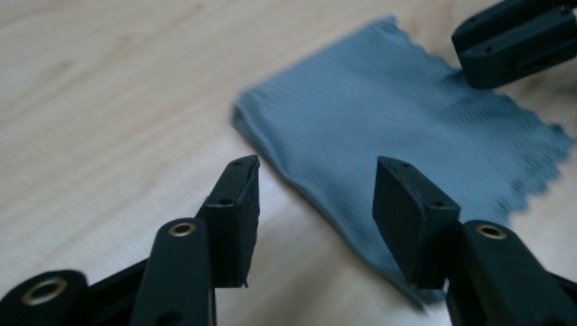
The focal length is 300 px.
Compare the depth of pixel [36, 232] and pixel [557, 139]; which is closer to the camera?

pixel [36, 232]

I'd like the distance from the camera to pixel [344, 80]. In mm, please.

159 mm

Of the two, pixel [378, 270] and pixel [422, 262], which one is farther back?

pixel [378, 270]

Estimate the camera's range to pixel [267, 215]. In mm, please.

122 mm

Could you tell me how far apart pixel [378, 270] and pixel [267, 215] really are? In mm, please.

48 mm

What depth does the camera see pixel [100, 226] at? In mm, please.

116 mm

